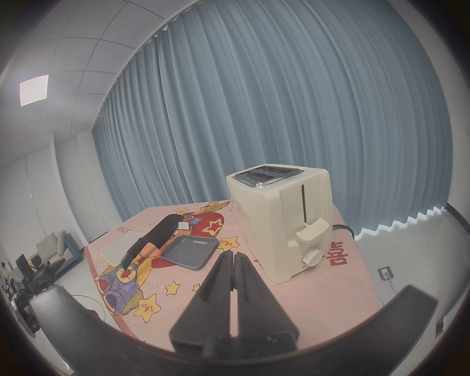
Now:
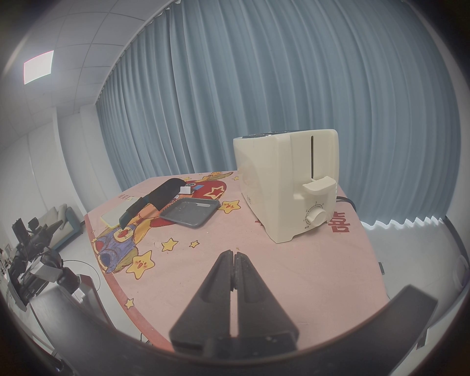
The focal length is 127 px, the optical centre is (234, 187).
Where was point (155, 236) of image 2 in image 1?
[158, 278]
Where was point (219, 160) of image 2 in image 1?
[215, 186]
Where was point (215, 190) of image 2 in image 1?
[213, 224]
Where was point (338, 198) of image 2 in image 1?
[334, 226]
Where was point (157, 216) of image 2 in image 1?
[157, 255]
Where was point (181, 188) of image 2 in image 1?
[179, 223]
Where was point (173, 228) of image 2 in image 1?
[174, 269]
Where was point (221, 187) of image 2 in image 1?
[219, 221]
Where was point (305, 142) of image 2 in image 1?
[296, 193]
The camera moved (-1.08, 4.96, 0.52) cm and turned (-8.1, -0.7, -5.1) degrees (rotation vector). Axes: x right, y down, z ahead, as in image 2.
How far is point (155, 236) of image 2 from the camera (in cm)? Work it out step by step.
Same point in image 1: (158, 278)
Lens distortion: too large to triangulate
Depth ≈ 26.0 cm
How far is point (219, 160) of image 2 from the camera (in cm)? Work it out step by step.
Same point in image 1: (215, 186)
Lens distortion: small
Corrected for the turn = (215, 186) rotated by (8.1, 0.7, 5.1) degrees = (217, 166)
Shift in y = 166 - 160 = 6 px, too small to triangulate
Depth ≈ 122.0 cm
